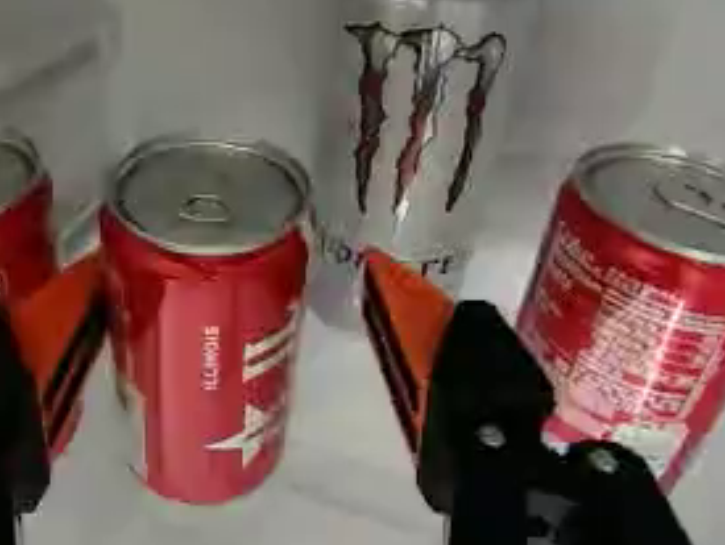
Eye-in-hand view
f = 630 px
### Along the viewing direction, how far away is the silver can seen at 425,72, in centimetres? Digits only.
19.1

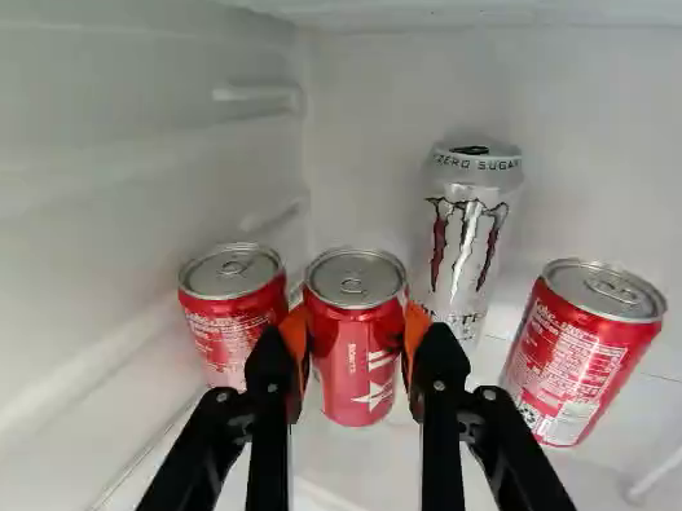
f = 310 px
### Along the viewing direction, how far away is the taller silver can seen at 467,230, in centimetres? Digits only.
18.5

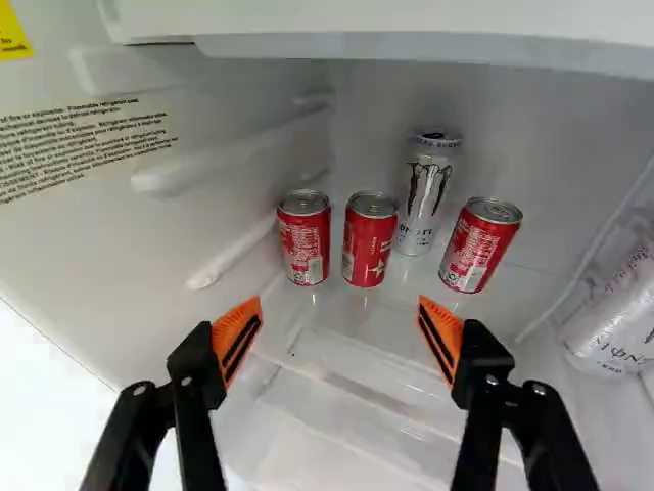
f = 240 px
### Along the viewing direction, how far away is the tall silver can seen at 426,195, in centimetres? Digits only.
28.9

